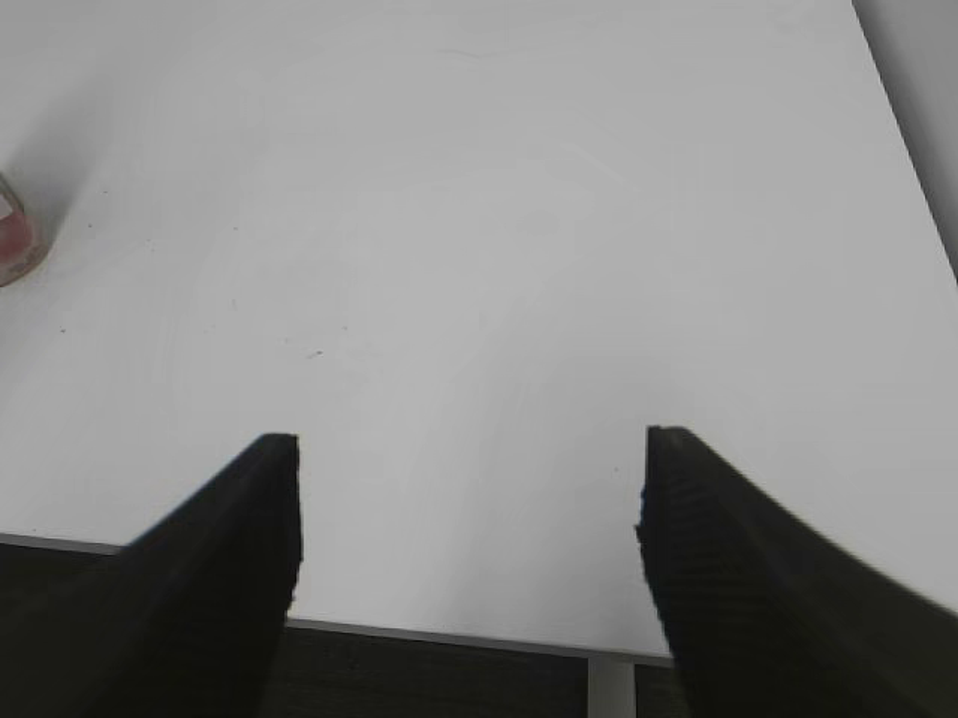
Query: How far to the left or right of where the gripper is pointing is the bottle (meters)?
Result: left 0.238 m
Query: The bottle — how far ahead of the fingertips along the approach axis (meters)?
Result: approx. 0.289 m
